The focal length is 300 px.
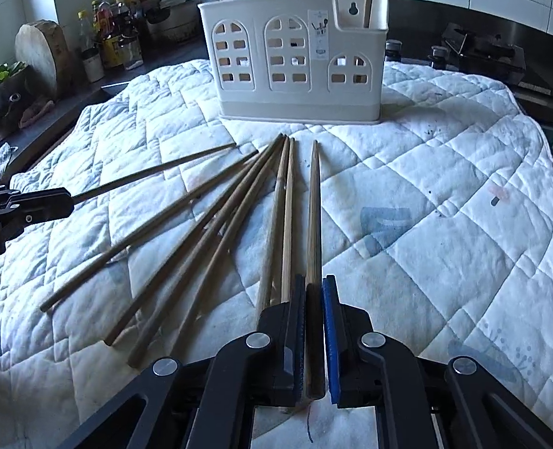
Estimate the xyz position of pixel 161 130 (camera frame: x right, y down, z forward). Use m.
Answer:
(-0.148, -0.116, 0.346)

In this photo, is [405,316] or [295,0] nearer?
[405,316]

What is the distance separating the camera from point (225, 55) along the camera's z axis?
28.5 cm

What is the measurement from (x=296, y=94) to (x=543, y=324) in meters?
0.306

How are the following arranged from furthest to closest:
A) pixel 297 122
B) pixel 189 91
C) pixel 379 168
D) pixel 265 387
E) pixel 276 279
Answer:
1. pixel 189 91
2. pixel 297 122
3. pixel 379 168
4. pixel 276 279
5. pixel 265 387

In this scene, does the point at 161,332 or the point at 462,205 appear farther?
the point at 462,205

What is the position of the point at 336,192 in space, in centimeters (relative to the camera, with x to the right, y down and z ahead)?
(4.8, -2.5, 23.4)

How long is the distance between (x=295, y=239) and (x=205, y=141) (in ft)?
0.564

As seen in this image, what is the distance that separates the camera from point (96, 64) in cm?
72.3

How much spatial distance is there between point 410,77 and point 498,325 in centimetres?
40.0

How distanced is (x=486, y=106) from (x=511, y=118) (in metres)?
0.042

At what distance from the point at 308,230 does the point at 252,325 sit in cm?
7.1

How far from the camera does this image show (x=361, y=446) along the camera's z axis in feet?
0.366

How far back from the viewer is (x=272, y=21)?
239 millimetres

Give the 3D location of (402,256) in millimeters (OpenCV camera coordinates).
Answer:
(82, 22, 184)

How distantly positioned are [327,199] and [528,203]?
18.4cm

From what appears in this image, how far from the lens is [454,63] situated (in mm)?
527

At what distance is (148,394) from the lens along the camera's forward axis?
0.058m

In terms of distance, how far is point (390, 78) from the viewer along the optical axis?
39.1cm

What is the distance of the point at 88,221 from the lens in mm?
246

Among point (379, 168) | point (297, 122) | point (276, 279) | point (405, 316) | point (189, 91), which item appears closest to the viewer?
point (405, 316)

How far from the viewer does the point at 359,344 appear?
0.075m

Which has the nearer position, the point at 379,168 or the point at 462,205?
the point at 462,205
